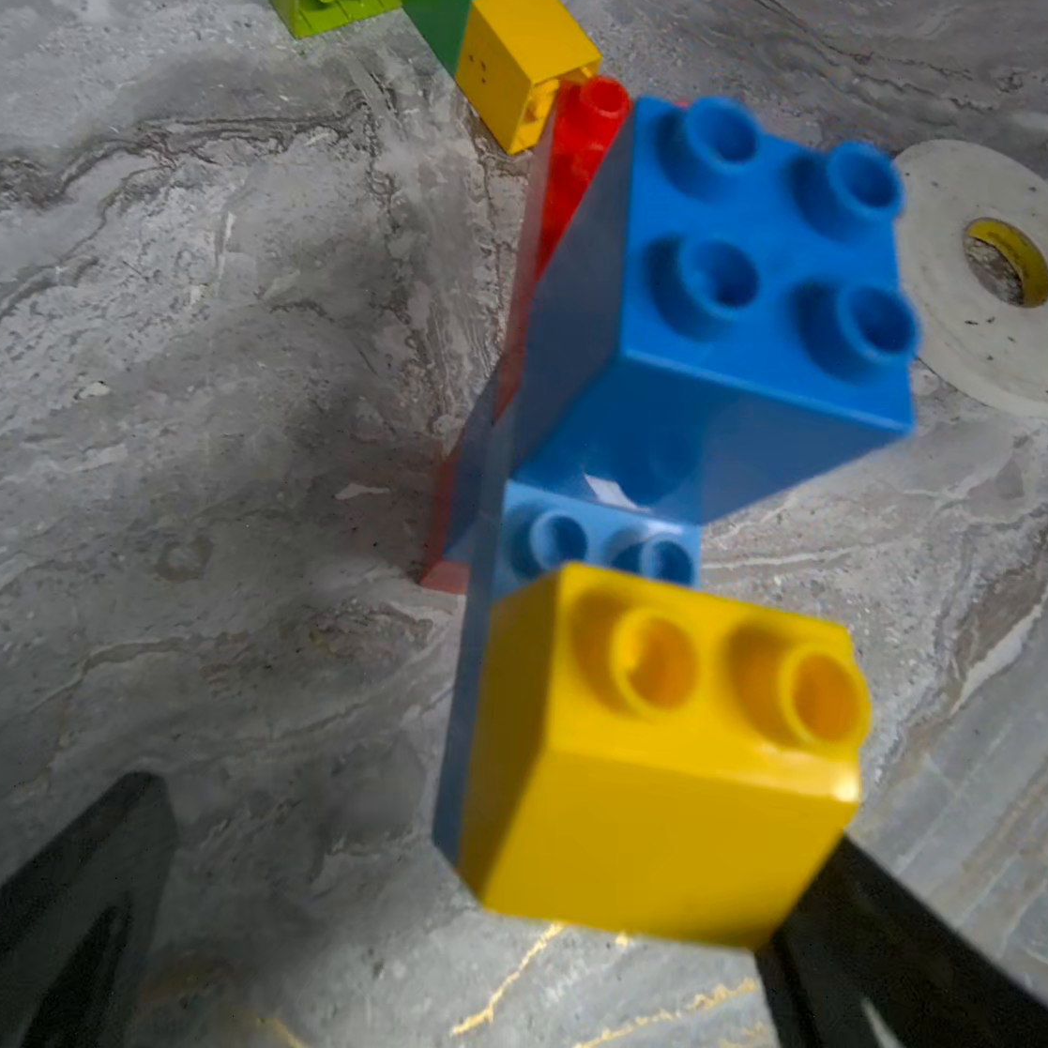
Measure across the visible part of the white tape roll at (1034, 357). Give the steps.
Physical size ≈ 12.3 cm
Opposite edges: (976, 146), (1043, 416)
Apparent size = √((1043 - 976)² + (416 - 146)²) = 278 px
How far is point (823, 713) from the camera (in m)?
0.061
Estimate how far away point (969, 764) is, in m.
0.197
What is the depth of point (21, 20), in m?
0.218
